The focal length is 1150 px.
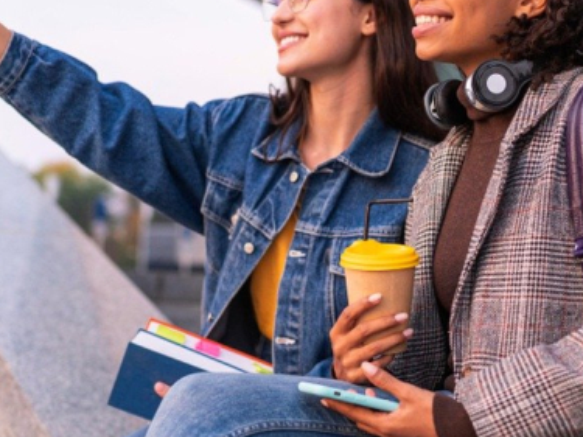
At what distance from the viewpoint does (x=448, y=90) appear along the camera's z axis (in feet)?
7.04

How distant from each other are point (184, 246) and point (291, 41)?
42.2 feet

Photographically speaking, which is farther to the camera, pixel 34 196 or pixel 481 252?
pixel 34 196

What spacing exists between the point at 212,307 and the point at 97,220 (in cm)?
1928

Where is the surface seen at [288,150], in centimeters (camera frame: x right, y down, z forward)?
(-1, -16, 275)

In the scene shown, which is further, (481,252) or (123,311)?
(123,311)

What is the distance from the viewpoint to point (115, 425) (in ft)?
9.59

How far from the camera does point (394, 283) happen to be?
1.87 meters

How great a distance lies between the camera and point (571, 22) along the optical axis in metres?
2.03

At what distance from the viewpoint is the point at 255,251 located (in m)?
2.68

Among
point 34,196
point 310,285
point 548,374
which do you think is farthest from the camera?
point 34,196

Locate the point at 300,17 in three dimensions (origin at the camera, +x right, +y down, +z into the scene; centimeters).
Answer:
(2, -48, 278)

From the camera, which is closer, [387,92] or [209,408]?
[209,408]

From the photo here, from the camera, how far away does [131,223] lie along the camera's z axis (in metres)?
33.6

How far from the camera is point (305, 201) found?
2.68 meters

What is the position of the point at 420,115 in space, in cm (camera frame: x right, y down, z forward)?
(31, -24, 273)

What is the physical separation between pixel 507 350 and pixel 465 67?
2.12ft

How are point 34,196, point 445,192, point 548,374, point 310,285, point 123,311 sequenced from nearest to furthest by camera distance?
1. point 548,374
2. point 445,192
3. point 310,285
4. point 123,311
5. point 34,196

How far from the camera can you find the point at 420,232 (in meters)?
2.16

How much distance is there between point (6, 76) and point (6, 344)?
2.79 feet

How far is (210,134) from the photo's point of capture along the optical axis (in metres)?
2.91

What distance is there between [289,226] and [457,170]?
0.63m

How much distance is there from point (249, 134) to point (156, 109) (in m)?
0.24
